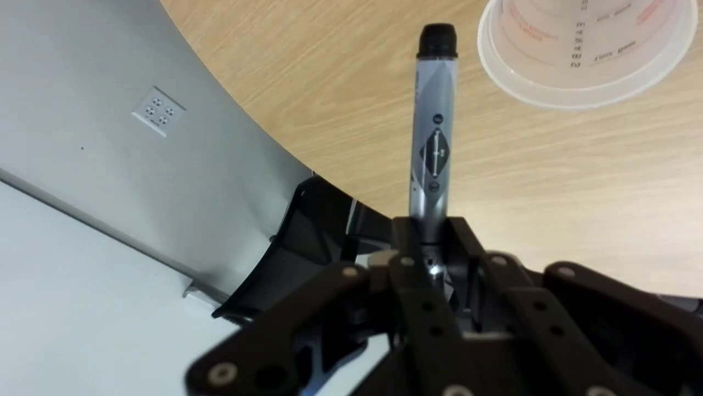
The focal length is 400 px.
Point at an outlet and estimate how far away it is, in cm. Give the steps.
Location: (159, 111)
Endpoints: (148, 125), (169, 96)
Span in pixels = √((169 − 148)² + (125 − 96)²) = 36 px
Physical span ≈ 12.2 cm
Depth = focal length × physical span ÷ span in pixels = 400 × 12.2 ÷ 36 = 135.6 cm
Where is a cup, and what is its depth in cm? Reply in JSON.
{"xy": [582, 91], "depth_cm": 23.1}
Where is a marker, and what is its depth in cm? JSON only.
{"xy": [433, 138], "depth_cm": 15.0}
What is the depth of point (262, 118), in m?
0.56
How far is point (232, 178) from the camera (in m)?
1.45
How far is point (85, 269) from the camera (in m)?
1.09
